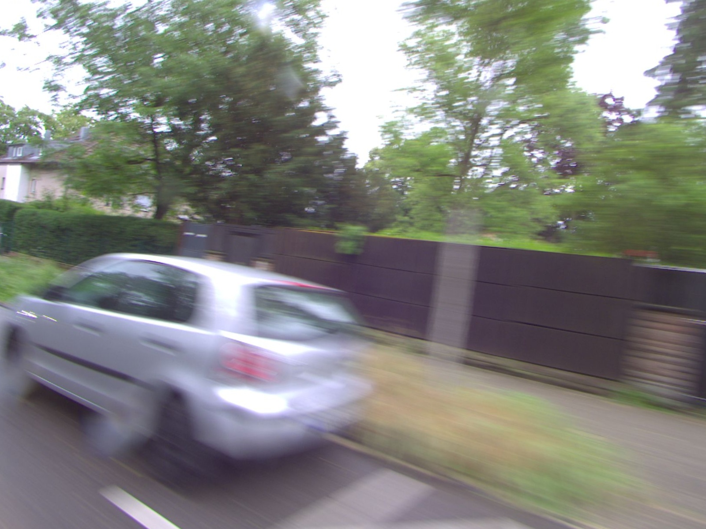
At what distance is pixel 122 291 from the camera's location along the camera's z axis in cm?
350

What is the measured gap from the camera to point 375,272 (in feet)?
29.8

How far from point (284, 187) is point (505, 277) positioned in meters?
6.59

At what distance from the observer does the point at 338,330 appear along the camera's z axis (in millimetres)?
3893

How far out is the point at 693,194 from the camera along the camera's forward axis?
675 centimetres

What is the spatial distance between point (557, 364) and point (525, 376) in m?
0.57

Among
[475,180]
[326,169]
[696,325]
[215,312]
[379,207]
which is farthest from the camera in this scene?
[379,207]

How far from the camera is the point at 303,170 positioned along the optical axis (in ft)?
40.9

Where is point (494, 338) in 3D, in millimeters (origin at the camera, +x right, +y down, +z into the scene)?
(2516, 1268, 7570)

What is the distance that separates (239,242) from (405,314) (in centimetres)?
537

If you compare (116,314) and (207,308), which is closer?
(207,308)

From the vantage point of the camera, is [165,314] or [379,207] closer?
[165,314]

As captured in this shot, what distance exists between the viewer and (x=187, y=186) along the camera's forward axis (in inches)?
532

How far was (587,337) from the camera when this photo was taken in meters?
6.71

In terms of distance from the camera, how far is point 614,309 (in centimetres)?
651

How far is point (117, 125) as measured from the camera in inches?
499

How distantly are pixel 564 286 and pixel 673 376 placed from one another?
6.33ft

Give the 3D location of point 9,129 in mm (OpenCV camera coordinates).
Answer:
(-36381, -13735, 48925)

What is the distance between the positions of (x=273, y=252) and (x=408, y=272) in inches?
151

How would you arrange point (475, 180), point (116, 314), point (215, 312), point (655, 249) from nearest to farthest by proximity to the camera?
point (215, 312)
point (116, 314)
point (475, 180)
point (655, 249)

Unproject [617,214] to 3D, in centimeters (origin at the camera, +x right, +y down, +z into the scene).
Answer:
(509, -92, 813)

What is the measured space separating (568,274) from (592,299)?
1.69 feet

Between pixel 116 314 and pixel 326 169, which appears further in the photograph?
pixel 326 169
